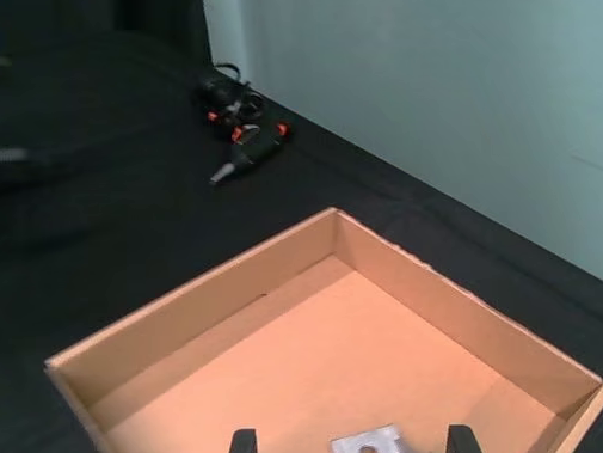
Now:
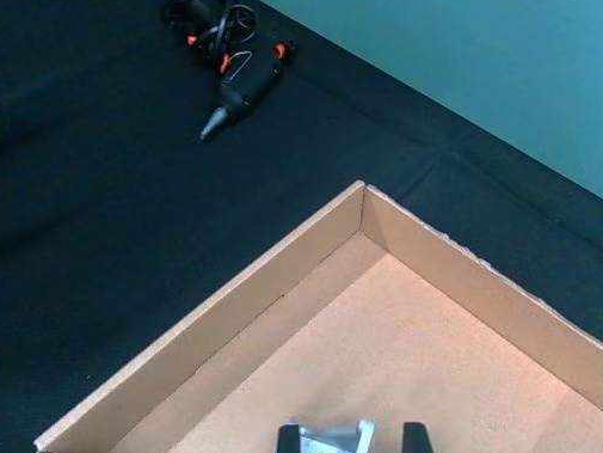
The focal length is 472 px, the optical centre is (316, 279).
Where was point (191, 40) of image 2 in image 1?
[212, 116]
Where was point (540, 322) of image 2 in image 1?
[471, 312]
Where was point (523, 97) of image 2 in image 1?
[490, 192]
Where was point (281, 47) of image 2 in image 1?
[283, 126]
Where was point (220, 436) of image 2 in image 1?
[201, 391]
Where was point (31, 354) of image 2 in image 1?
[51, 323]
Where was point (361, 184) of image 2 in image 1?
[333, 209]
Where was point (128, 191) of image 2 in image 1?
[147, 217]
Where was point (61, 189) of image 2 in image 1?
[93, 212]
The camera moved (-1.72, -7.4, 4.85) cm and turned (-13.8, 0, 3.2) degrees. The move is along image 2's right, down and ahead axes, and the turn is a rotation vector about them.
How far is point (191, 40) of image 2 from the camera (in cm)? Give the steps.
Match in image 1: (212, 116)
Lens distortion: small
With the camera's turn undone = (212, 116) rotated by (13.8, 0, -3.2) degrees = (186, -18)
Parallax in y = -18 - 40 = -58 px
Pixels from centre = -18 - 279 = -297 px
Depth = (focal length × move down - pixels from centre × move ahead) / parallax = (472 × (-7.4) - (-297) × 4.85) / (-58) = (-3492.8 - (-1440.45)) / (-58) = -2052.35 / (-58) = 35.4 cm
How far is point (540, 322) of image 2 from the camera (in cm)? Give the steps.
Match in image 1: (471, 312)
Lens distortion: small
With the camera's turn undone = (471, 312) rotated by (13.8, 0, -3.2) degrees = (472, 189)
Parallax in y = 189 - 322 = -133 px
Pixels from centre = 189 - 279 = -90 px
Depth = (focal length × move down - pixels from centre × move ahead) / parallax = (472 × (-7.4) - (-90) × 4.85) / (-133) = (-3492.8 - (-436.5)) / (-133) = -3056.3 / (-133) = 23.0 cm
